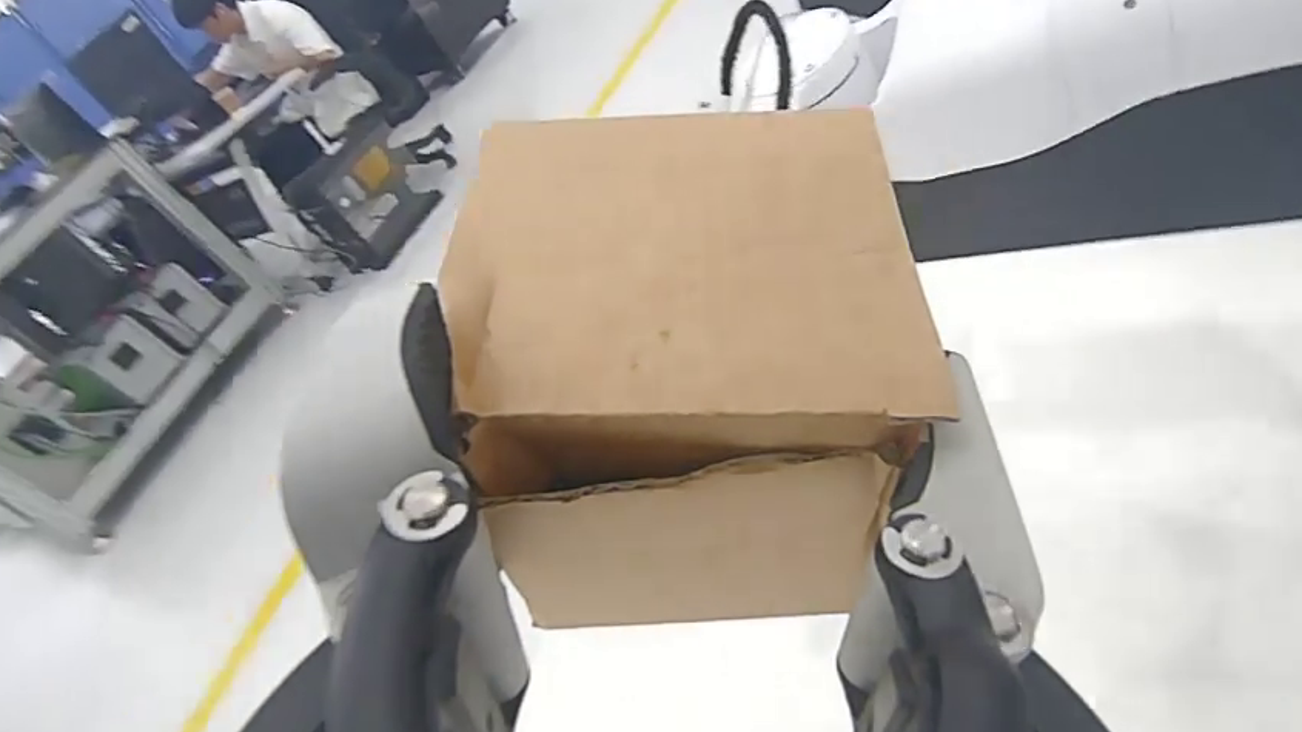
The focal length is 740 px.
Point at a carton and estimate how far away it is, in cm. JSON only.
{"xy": [686, 264], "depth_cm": 12.4}
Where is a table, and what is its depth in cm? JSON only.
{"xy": [1179, 492], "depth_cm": 47.7}
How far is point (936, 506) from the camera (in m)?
0.098
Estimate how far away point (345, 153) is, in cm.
298.7
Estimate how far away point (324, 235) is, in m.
2.991
